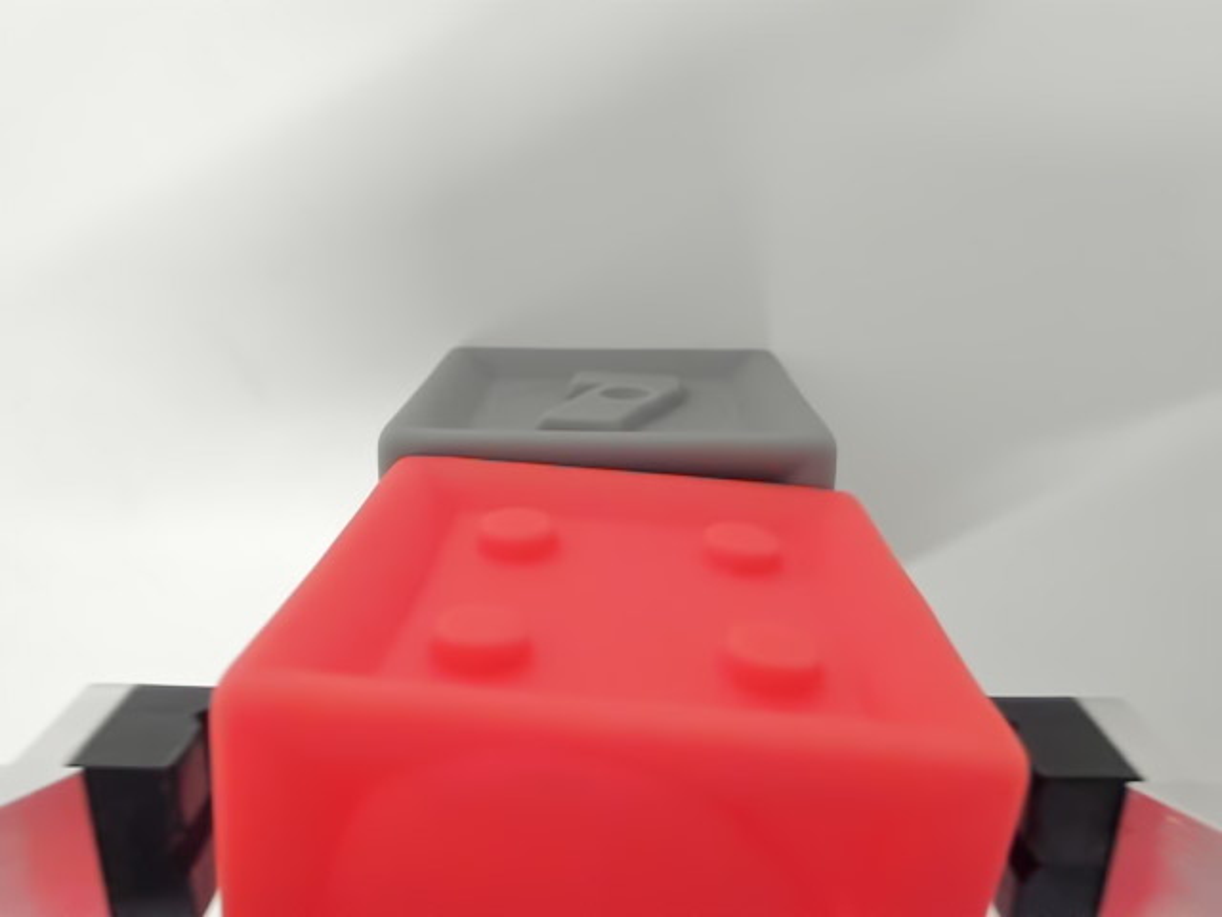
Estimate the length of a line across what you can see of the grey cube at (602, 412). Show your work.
Physical size ≈ 5.3 cm
Opposite edges: (405, 406), (819, 419)
Size in pixels = sqrt((819 - 405)^2 + (419 - 406)^2) = 414 px
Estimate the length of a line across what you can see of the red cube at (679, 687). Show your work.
Physical size ≈ 5.3 cm
Opposite edges: (220, 687), (976, 687)
Size in pixels = 976 - 220 = 756 px
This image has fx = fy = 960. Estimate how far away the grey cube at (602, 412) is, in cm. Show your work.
Distance from the camera = focal length * physical size / size in pixels = 960 * 5.3 / 414 = 12.3 cm
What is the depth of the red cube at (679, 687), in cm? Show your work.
Distance from the camera = focal length * physical size / size in pixels = 960 * 5.3 / 756 = 6.7 cm
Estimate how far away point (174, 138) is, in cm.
15.2
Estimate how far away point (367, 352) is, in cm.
16.2
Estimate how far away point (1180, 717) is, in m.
0.18
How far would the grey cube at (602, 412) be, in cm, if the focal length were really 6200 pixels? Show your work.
Distance from the camera = focal length * physical size / size in pixels = 6200 * 5.3 / 414 = 79.4 cm
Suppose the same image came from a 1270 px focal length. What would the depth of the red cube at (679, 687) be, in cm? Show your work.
Distance from the camera = focal length * physical size / size in pixels = 1270 * 5.3 / 756 = 8.9 cm
